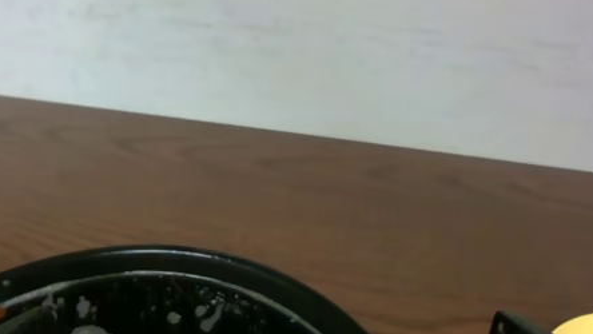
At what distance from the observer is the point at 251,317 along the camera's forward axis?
1.015ft

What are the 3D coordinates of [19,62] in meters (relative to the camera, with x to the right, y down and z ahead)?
(-0.435, -0.165, 0.656)

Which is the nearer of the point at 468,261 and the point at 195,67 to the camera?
the point at 468,261

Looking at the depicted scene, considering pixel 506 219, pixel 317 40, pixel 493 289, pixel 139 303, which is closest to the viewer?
pixel 139 303

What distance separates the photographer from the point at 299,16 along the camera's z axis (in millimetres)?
567

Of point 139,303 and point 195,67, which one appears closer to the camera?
point 139,303

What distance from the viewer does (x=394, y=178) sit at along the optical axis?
1.782 ft

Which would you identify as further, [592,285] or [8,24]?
[8,24]

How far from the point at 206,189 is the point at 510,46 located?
40.6cm

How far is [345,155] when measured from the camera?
1.923 ft

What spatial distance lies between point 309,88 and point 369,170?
14.4cm

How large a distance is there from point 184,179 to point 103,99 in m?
0.263

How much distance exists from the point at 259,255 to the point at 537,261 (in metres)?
0.262

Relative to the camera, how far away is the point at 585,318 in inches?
11.86

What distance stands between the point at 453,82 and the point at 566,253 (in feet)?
0.818

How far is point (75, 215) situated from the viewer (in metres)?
0.415

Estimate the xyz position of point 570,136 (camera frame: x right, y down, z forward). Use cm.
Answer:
(35.6, -3.8, 58.8)

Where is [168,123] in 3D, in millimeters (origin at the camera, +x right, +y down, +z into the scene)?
(-189, -64, 634)

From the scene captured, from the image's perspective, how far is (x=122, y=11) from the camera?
59.5 cm

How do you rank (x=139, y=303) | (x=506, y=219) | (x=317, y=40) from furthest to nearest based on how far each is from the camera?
(x=317, y=40) > (x=506, y=219) > (x=139, y=303)

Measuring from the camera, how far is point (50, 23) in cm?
62.0

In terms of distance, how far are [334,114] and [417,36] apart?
144 millimetres

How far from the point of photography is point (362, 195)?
0.497 meters
